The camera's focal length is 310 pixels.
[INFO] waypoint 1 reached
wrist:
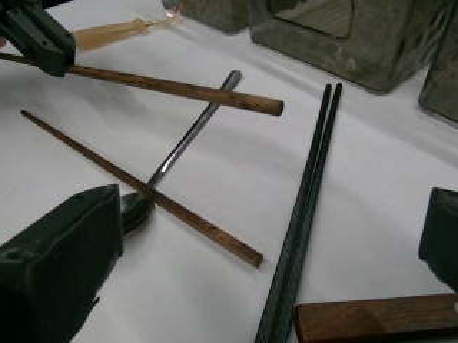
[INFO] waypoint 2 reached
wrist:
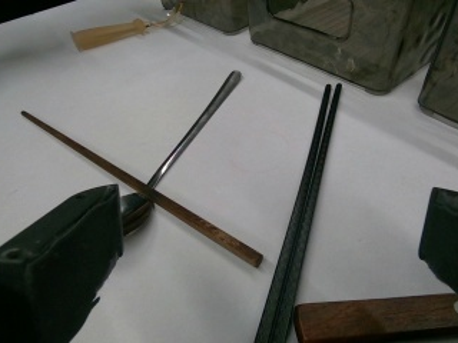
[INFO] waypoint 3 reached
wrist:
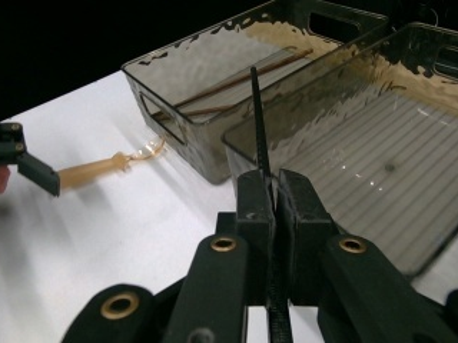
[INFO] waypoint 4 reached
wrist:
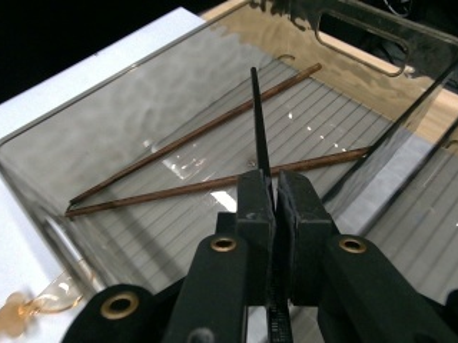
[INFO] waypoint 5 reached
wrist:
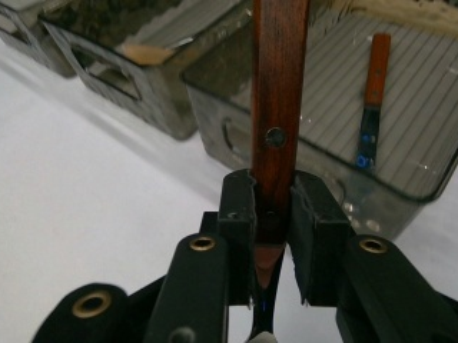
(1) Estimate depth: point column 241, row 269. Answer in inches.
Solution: 2.8 in from the camera.
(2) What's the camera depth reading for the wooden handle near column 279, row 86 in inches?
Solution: It's roughly 3.0 in from the lens.
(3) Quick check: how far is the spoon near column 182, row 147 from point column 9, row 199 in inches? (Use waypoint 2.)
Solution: Close to 4.6 in.
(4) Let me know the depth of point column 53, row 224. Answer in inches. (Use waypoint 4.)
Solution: I'd estimate 6.1 in.
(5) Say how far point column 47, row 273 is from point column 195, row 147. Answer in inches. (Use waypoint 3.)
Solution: Best guess: 6.5 in.
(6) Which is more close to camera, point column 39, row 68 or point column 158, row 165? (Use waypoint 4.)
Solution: Point column 158, row 165, it seems.
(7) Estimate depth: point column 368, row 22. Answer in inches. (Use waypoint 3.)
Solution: Its depth is about 13.9 in.
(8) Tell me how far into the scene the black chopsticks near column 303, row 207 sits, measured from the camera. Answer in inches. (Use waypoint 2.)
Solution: I'd say 6.4 in.
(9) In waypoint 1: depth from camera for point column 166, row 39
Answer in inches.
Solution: It's roughly 13.4 in from the lens.
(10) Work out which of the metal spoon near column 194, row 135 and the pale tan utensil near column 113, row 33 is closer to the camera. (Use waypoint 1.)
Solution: The metal spoon is closer to the camera.
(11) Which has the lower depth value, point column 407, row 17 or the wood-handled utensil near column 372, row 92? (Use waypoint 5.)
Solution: That would be the wood-handled utensil near column 372, row 92.
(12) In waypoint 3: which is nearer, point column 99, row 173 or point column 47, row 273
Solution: Point column 47, row 273 is the nearer one.
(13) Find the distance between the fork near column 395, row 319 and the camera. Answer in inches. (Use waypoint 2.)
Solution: Its depth is about 4.4 in.
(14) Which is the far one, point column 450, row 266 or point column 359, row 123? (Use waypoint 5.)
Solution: Point column 359, row 123 sits farther back.
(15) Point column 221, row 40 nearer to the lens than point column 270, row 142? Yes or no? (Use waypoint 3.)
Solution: no
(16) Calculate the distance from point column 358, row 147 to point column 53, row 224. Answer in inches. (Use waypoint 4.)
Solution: I'd say 8.4 in.
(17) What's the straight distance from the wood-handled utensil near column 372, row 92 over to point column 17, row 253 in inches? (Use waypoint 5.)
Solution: About 11.9 in.
